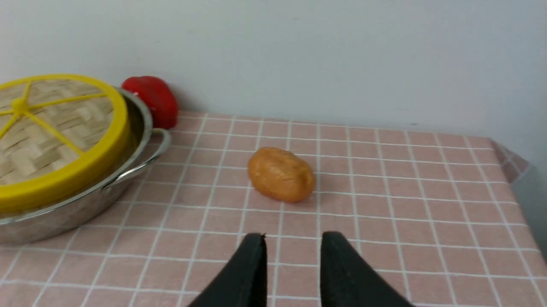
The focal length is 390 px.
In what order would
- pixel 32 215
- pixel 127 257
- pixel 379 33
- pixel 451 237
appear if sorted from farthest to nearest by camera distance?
1. pixel 379 33
2. pixel 451 237
3. pixel 127 257
4. pixel 32 215

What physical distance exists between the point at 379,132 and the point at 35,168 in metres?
0.483

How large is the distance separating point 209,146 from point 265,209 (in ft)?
0.512

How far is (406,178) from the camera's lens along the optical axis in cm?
55.6

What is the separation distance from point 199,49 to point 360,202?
0.334 metres

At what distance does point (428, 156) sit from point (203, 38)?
0.386m

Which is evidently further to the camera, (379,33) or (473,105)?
(473,105)

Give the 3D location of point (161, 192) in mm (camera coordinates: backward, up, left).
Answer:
(-519, -44, 161)

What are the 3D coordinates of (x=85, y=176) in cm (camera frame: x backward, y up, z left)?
(-43.5, -1.8, 21.9)

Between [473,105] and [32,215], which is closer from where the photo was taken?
[32,215]

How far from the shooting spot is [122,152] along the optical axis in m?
0.478

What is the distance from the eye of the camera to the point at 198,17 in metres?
0.563

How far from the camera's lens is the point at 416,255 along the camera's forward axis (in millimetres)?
456

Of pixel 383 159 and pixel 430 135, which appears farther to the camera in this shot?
pixel 430 135

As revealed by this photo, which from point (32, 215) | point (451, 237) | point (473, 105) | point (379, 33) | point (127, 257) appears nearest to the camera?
point (32, 215)

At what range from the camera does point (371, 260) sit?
44.9 cm

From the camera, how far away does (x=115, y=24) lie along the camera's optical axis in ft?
1.910

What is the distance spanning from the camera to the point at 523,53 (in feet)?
1.799

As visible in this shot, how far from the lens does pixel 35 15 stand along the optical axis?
585 millimetres

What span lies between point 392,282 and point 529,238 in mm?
196

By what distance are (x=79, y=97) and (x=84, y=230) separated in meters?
0.173

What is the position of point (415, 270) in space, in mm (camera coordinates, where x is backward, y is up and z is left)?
(-441, -125, -151)

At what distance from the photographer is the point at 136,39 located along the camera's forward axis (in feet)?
1.952
